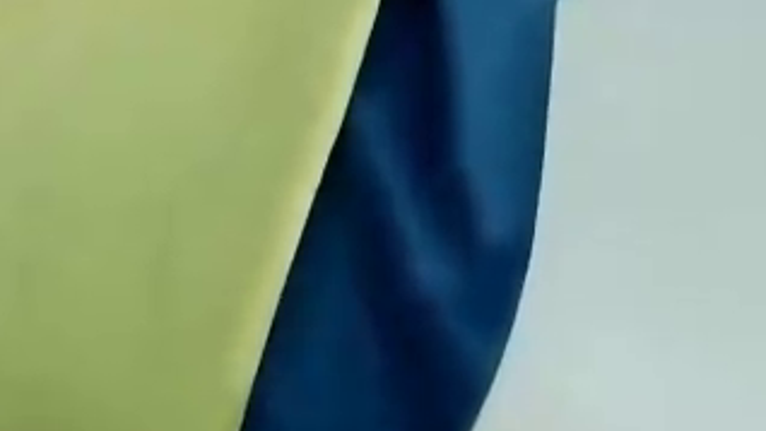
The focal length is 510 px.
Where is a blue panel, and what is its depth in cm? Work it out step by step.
Pixel: (437, 174)
Opposite edges: (326, 175), (532, 235)
Apparent span = √((532 - 326)² + (235 - 175)²) = 215 px
Physical span ≈ 6.3 cm
Depth = focal length × physical span / apparent span = 510 × 6.3 / 215 = 14.9 cm
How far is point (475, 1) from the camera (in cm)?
16.8
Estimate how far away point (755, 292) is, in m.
0.133
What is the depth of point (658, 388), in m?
0.124
